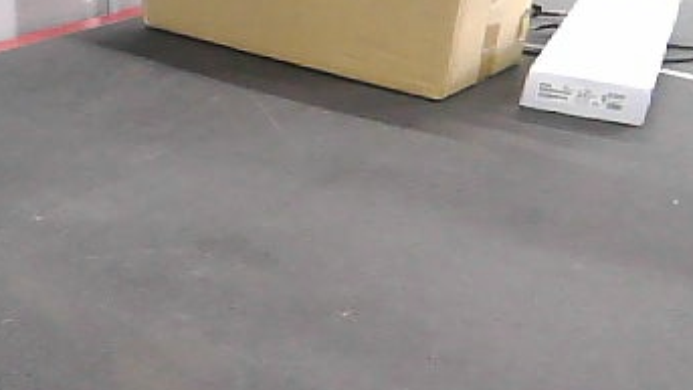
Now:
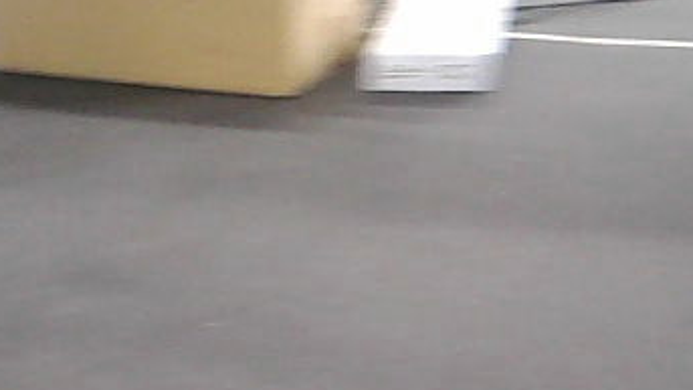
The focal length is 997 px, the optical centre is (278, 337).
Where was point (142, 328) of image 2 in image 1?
[272, 303]
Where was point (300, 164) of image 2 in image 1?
[443, 168]
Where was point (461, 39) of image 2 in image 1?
[624, 70]
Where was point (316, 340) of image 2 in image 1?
[443, 346]
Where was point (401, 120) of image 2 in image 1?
[550, 141]
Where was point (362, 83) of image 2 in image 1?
[519, 99]
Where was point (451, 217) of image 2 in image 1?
[592, 247]
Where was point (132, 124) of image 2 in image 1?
[281, 101]
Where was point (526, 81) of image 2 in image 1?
[684, 123]
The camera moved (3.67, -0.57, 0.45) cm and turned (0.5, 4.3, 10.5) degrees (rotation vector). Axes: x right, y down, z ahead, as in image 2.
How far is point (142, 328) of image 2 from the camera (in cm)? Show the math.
Match in image 1: (272, 303)
Lens distortion: small
With the camera's turn undone = (272, 303) rotated by (-0.5, -4.3, -10.5) degrees = (192, 320)
Shift in x = 192 - 142 = 50 px
Pixels from centre = 192 - 278 = -86 px
Depth = (focal length * move right - pixels from centre * move ahead) / shift = (997 * 3.67 - (-86) * 0.45) / 50 = (3658.99 - (-38.7)) / 50 = 3697.69 / 50 = 74.0 cm
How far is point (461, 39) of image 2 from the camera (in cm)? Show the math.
Match in image 1: (624, 70)
Lens distortion: small
With the camera's turn undone = (624, 70) rotated by (-0.5, -4.3, -10.5) degrees = (490, 34)
Shift in x = 490 - 461 = 29 px
Pixels from centre = 490 - 278 = 212 px
Depth = (focal length * move right - pixels from centre * move ahead) / shift = (997 * 3.67 - 212 * 0.45) / 29 = (3658.99 - 95.4) / 29 = 3563.59 / 29 = 122.9 cm
